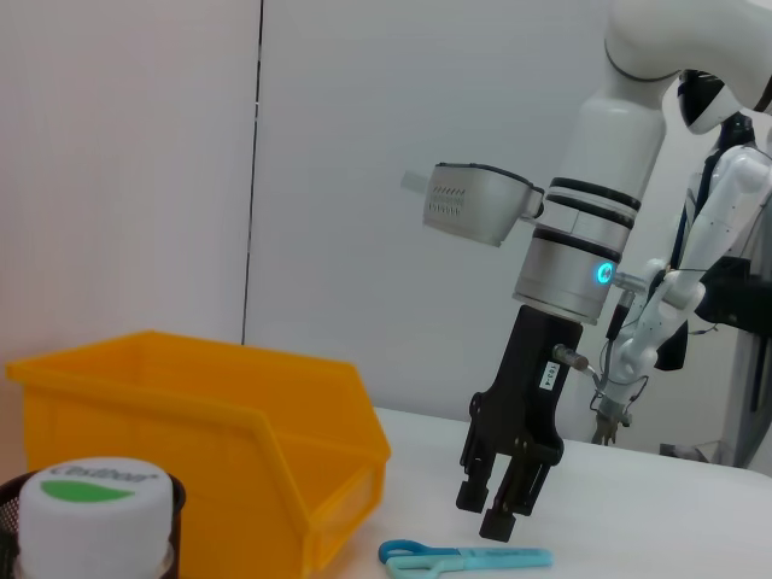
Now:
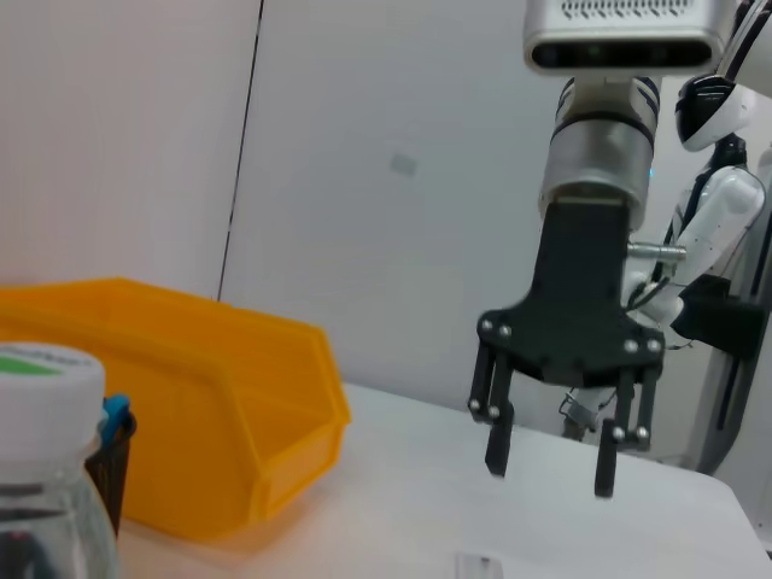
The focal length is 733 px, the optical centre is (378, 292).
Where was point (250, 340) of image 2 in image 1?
[283, 384]
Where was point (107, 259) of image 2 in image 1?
[133, 312]
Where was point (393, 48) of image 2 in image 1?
[394, 72]
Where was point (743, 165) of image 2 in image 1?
[752, 143]
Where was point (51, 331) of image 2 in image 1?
[89, 399]
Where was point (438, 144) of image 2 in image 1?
[447, 162]
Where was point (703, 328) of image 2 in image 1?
[728, 311]
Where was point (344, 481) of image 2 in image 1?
[390, 516]
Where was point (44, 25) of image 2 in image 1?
[51, 92]
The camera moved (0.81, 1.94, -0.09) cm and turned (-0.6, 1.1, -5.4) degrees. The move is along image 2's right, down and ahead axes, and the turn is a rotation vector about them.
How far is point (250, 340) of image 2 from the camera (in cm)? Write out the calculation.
Match in image 1: (283, 384)
Lens distortion: small
Corrected for the turn = (283, 384) rotated by (0.6, -1.1, 5.4) degrees = (261, 366)
Parallax in y = 366 − 340 = 26 px
Pixels from centre = 366 − 292 = 74 px
Depth = (focal length × move down − pixels from centre × move ahead) / parallax = (733 × 1.94 − 74 × (-0.09)) / 26 = (1422.02 − (-6.66)) / 26 = 1428.68 / 26 = 54.9 cm
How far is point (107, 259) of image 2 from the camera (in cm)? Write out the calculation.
Match in image 1: (133, 312)
Lens distortion: small
Corrected for the turn = (133, 312) rotated by (0.6, -1.1, 5.4) degrees = (117, 280)
Parallax in y = 280 − 259 = 21 px
Pixels from centre = 280 − 292 = -12 px
Depth = (focal length × move down − pixels from centre × move ahead) / parallax = (733 × 1.94 − (-12) × (-0.09)) / 21 = (1422.02 − 1.08) / 21 = 1420.94 / 21 = 67.7 cm
